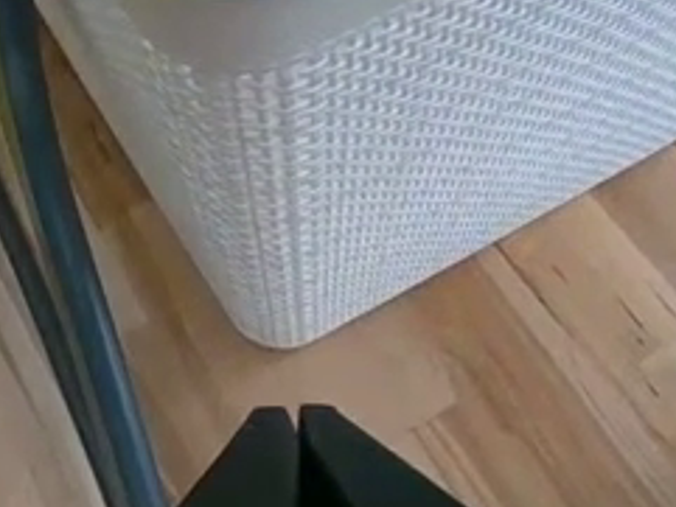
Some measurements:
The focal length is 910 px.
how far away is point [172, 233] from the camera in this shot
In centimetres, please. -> 36.6 centimetres.
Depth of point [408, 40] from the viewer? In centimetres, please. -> It's roughly 18.7 centimetres from the lens.
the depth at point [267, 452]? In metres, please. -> Estimated at 0.089 metres.
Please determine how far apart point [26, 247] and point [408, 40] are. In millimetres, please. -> My estimate is 229 millimetres.
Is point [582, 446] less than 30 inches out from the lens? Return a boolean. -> true
